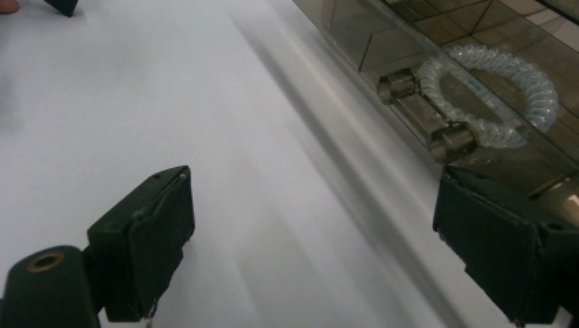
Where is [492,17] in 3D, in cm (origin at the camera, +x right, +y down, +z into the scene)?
(13.6, -9.8, 19.7)

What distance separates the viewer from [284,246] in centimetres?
12.3

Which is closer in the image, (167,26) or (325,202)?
(325,202)

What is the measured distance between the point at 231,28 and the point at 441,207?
0.562 feet

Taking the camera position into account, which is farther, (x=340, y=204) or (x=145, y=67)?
(x=145, y=67)

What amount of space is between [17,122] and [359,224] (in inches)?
6.99

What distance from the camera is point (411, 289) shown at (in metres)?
0.116

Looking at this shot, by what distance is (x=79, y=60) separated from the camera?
0.576 feet

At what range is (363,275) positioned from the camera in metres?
0.118

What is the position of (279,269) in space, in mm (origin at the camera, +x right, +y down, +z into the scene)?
(-4, 42, 118)

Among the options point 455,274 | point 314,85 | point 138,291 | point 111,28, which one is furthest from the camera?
point 111,28

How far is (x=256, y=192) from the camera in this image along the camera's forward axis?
135mm

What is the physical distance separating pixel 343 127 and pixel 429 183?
0.165 ft

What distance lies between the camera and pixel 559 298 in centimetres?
6.1

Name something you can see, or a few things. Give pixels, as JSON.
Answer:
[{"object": "metal handle", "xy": [426, 112]}, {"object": "box", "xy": [383, 33]}, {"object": "clear spiral hair tie", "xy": [500, 89]}]

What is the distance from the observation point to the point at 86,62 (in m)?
0.175

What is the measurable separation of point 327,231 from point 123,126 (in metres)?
0.115

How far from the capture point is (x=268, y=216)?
0.130m
